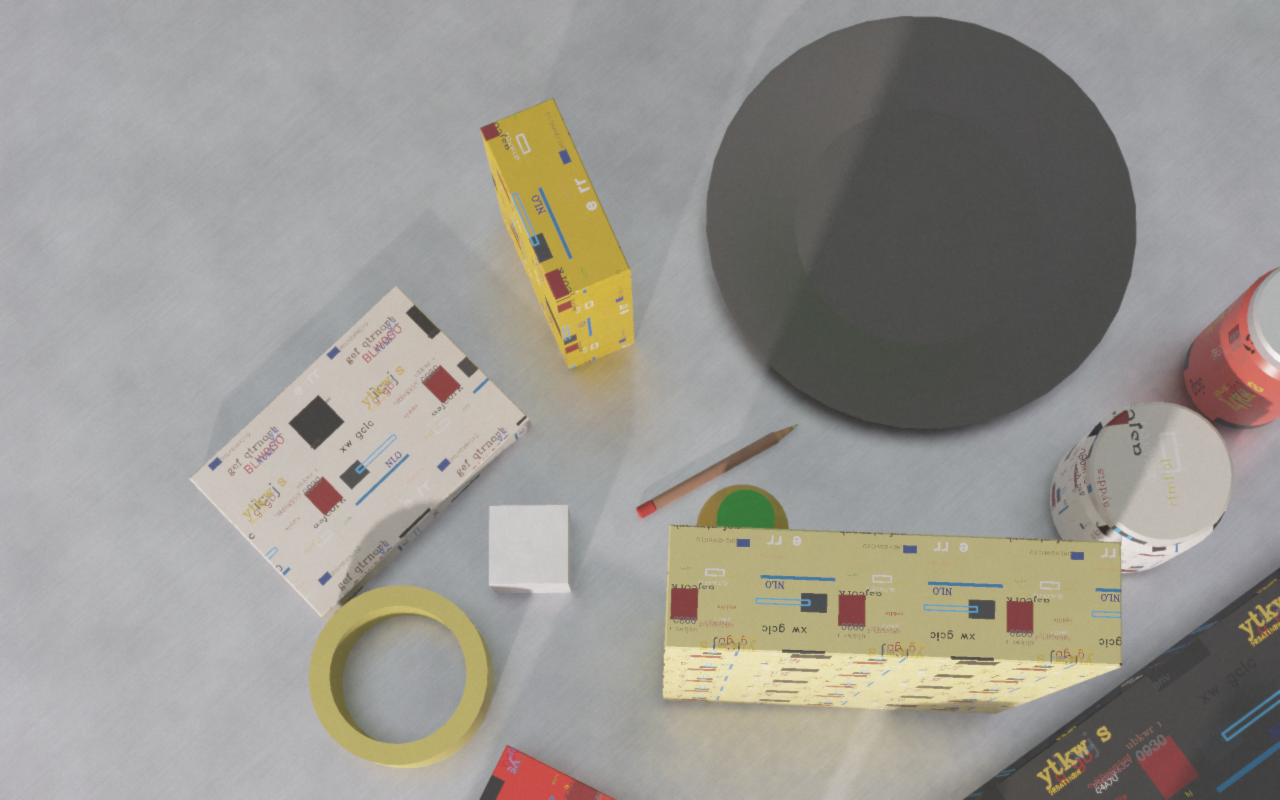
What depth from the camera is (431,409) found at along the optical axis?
1.20 metres

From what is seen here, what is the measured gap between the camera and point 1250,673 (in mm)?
1131

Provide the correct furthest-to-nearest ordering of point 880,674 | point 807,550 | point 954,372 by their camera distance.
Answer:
point 954,372, point 880,674, point 807,550

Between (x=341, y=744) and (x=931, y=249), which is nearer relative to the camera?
(x=341, y=744)

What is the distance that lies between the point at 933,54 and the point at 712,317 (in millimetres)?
210

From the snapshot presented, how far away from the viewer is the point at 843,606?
86.8 cm

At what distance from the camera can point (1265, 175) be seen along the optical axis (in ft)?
4.11

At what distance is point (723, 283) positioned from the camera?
48.01 inches

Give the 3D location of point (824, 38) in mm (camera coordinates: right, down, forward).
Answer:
(111, -218, 1251)

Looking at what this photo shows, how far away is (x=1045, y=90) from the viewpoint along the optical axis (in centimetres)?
124.7

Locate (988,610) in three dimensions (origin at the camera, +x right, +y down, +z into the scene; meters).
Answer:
(0.146, 0.088, 0.867)

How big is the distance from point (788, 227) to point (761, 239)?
2.0cm

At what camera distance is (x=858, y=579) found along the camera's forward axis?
0.87 m

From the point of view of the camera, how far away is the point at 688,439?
1.22 meters

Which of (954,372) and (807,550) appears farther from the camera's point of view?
(954,372)

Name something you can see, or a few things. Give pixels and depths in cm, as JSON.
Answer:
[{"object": "pen", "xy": [712, 472], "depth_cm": 120.9}]

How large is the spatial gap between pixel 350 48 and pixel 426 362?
0.696 ft

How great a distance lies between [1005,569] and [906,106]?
460 mm
